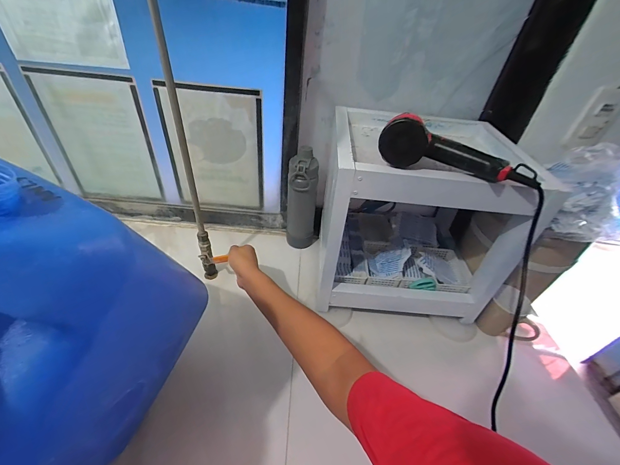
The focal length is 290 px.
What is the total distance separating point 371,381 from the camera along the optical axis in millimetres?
320

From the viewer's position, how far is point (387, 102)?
2.224 ft

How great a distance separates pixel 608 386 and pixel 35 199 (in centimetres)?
273.1

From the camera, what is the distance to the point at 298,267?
76.1 centimetres

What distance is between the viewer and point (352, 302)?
635 mm

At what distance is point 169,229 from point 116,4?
1.645ft

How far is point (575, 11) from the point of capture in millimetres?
551

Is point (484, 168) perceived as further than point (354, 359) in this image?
Yes

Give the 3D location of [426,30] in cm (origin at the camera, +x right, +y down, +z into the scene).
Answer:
(23.7, -41.1, 59.7)

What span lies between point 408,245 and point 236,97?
50.8 cm

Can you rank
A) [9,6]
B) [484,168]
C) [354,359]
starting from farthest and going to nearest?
[9,6], [484,168], [354,359]

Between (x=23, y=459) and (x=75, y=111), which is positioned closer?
(x=23, y=459)

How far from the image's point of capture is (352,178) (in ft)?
1.472

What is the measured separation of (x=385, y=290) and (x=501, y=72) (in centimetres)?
51.9

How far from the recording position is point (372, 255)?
732mm

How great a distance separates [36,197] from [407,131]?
0.411 metres

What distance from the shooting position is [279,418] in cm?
51.3

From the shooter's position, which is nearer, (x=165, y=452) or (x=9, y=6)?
(x=165, y=452)

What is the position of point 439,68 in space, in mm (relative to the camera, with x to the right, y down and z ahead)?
(278, -352, 631)

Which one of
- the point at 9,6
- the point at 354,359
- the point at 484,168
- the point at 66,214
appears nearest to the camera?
the point at 66,214

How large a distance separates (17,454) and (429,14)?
818 mm

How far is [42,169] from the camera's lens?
0.738 m

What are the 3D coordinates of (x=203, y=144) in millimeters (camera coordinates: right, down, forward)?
(-254, -211, 702)
